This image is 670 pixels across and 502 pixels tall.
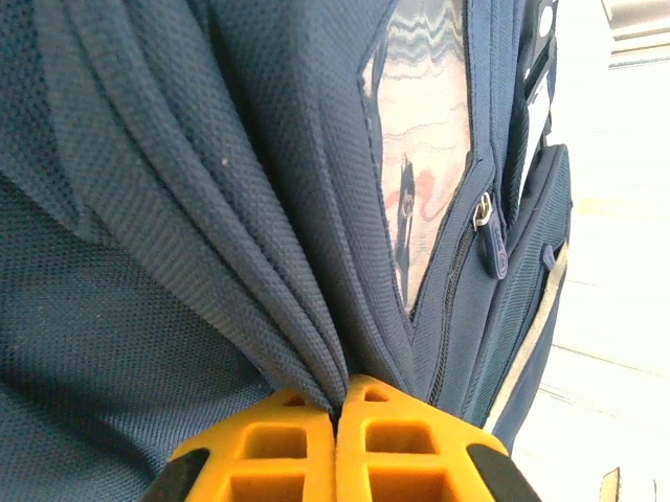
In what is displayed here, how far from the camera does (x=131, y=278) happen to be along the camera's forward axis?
84 millimetres

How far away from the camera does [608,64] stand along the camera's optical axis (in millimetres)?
573

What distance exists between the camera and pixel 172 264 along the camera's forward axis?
0.07m

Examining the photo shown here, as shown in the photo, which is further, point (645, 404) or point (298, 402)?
point (645, 404)

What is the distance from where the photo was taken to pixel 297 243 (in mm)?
71

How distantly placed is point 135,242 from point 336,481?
47 mm

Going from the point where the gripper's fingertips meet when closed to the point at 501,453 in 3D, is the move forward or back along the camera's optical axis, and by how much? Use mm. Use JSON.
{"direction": "back", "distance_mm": 33}

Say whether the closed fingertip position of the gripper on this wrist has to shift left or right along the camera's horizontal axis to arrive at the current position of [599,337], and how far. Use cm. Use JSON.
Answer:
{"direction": "right", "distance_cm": 40.0}

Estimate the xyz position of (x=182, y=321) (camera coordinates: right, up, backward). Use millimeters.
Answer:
(-33, -17, -92)

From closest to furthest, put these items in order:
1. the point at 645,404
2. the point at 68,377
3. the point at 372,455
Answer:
the point at 372,455 < the point at 68,377 < the point at 645,404

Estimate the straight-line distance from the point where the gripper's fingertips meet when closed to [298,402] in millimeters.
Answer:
16

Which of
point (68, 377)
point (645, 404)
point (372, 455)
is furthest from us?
point (645, 404)

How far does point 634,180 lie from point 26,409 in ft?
2.42

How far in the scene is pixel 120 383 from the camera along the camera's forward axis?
9.1 cm

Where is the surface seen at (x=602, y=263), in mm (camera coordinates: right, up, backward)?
(411, -22, -611)

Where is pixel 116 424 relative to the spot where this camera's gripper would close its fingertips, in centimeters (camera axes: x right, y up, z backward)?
(-5.0, -0.7, 0.0)

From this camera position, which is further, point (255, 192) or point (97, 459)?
point (97, 459)

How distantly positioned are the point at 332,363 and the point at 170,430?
2.15 inches

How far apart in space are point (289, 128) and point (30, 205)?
4.8 centimetres

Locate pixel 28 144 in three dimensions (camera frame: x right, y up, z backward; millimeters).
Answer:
(-48, 16, -64)

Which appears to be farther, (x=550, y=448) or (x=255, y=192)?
(x=550, y=448)

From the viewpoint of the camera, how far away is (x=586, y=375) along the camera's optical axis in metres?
0.61

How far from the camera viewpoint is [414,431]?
71mm

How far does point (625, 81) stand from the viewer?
61.8cm

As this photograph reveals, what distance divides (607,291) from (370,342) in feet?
2.16

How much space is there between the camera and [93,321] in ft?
0.28

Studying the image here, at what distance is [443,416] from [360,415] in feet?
0.05
